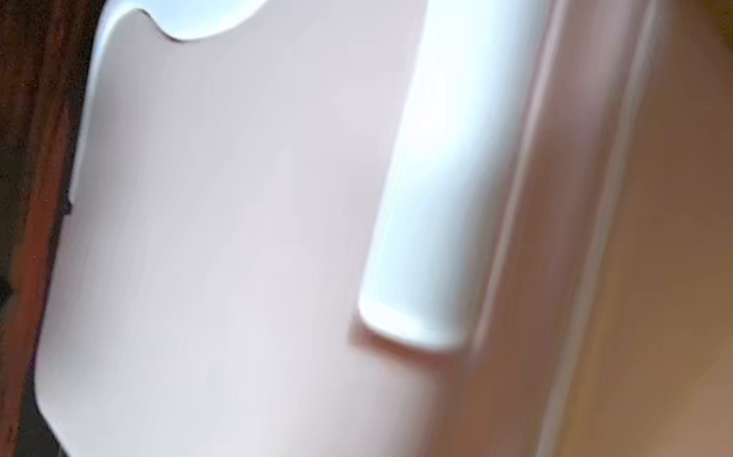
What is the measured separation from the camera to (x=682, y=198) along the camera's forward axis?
0.11m

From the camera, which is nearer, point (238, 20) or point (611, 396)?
point (611, 396)

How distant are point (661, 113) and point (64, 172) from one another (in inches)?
23.72

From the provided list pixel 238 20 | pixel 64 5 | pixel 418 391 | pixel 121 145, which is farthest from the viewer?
pixel 64 5

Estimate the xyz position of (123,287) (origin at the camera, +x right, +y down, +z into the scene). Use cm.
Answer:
(-6.6, 1.7, 18.4)

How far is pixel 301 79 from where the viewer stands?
12.4cm

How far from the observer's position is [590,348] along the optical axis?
9.8 centimetres

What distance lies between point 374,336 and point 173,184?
0.09 metres

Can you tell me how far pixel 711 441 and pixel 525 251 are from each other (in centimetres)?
10.3

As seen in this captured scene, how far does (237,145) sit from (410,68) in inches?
2.19

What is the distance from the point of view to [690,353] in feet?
0.42

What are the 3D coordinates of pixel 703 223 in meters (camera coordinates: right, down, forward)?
(0.073, -0.001, 0.121)

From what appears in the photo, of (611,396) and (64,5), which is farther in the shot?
(64,5)

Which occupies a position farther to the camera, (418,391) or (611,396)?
(611,396)

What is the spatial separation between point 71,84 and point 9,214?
0.394 ft

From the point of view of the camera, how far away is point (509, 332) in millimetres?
87

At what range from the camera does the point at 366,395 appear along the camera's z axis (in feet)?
0.29

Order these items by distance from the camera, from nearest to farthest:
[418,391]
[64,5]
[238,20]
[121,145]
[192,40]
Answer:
[418,391] < [238,20] < [192,40] < [121,145] < [64,5]

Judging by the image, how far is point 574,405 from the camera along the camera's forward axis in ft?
0.32

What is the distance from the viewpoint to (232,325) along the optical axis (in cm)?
12.7

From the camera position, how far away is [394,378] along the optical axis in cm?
8.7

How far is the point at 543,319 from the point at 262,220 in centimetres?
6.0

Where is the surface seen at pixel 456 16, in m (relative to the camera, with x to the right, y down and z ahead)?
(0.014, -0.028, 0.093)
